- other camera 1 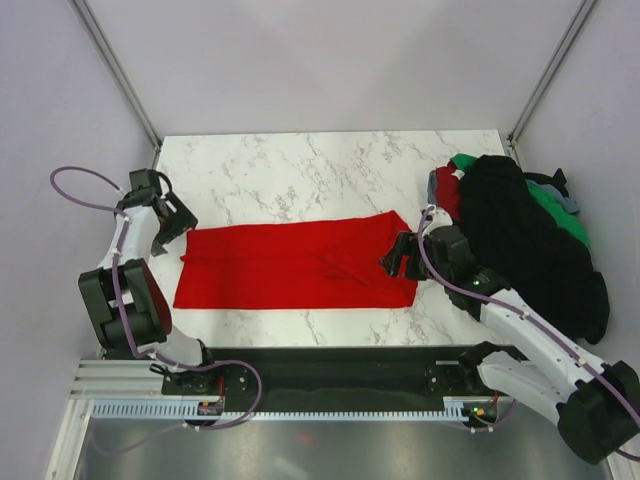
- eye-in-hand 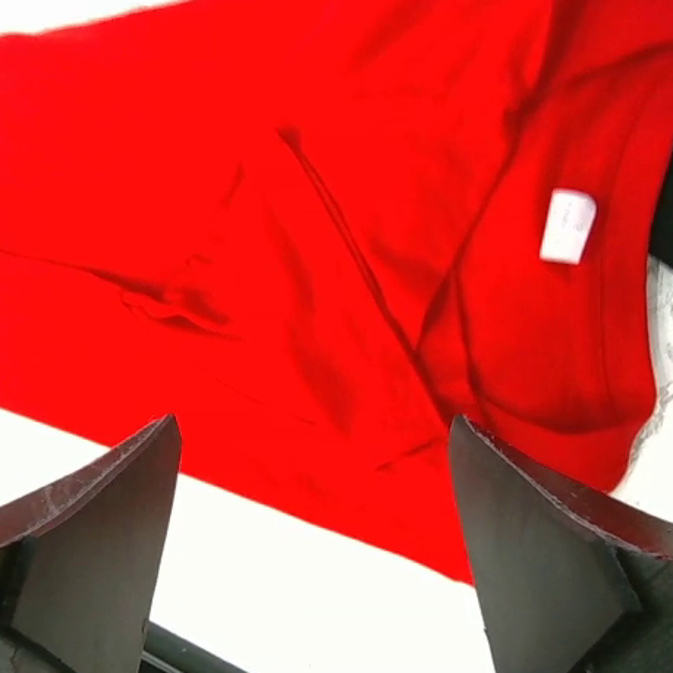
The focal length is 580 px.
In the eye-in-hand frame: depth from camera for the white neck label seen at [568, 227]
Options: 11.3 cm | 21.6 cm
21.6 cm
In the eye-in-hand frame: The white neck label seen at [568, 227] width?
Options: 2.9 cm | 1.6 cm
1.6 cm
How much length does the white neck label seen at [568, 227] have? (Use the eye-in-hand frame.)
2.7 cm
